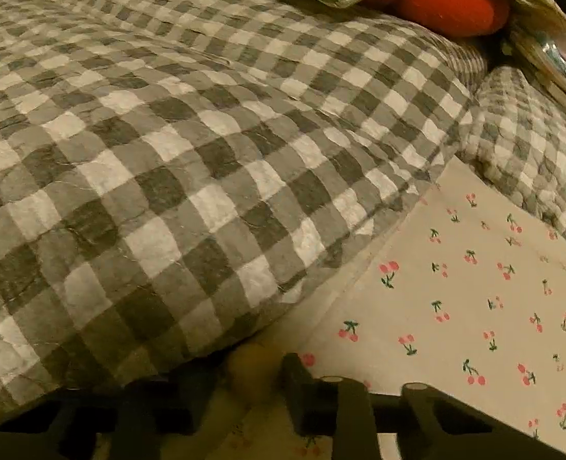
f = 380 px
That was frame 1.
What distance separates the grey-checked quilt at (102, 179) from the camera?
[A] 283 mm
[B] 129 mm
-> B
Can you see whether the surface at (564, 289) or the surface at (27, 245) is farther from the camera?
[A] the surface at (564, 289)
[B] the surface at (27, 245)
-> A
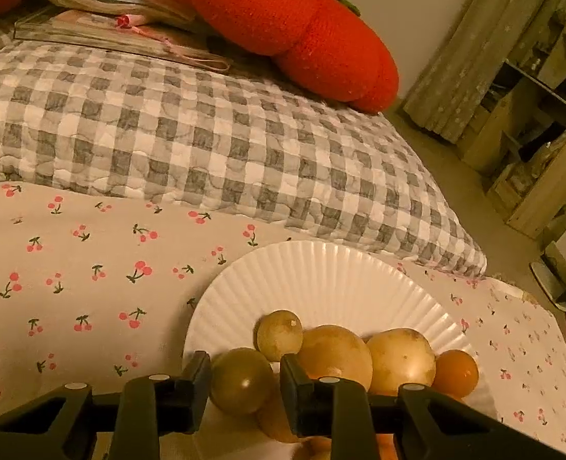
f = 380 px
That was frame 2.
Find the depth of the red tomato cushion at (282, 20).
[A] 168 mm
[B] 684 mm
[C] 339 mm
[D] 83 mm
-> C
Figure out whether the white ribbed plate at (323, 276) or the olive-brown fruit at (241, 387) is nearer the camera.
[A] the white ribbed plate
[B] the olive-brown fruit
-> B
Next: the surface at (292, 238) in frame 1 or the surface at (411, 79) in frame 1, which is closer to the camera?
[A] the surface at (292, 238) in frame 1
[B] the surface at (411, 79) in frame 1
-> A
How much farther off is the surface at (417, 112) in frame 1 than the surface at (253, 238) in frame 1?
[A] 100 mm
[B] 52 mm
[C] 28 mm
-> A
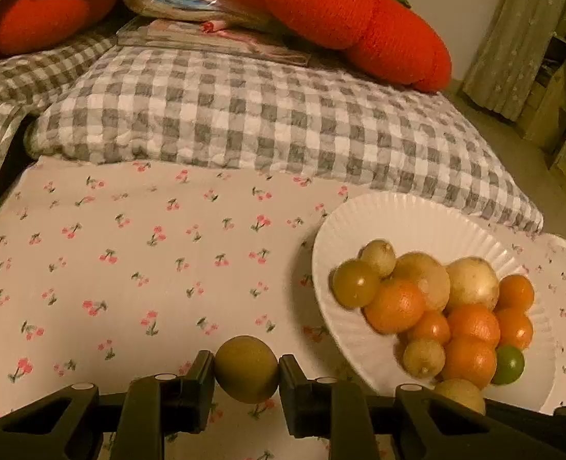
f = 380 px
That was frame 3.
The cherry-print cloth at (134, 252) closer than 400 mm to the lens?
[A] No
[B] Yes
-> B
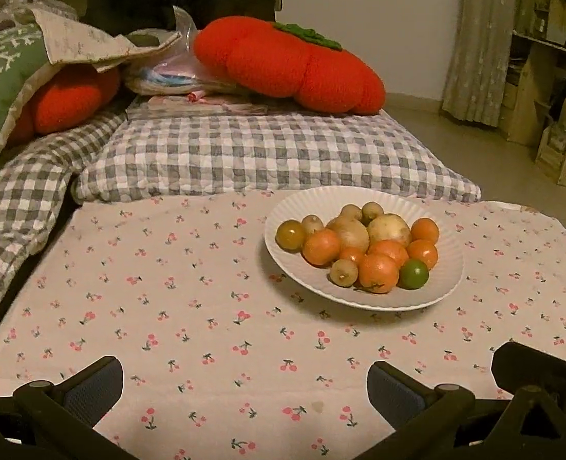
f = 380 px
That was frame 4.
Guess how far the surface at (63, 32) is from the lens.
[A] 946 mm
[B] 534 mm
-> B
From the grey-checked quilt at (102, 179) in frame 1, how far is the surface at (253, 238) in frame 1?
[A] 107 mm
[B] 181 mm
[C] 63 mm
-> C
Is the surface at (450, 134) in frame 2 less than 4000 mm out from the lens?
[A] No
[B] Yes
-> B
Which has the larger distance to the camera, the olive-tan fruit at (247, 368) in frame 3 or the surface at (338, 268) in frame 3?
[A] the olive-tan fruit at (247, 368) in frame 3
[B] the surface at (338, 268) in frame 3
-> B
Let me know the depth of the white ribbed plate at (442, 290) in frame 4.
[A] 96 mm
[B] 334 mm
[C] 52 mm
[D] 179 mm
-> B
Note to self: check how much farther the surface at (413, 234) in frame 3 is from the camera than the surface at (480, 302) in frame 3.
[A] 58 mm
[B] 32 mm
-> A
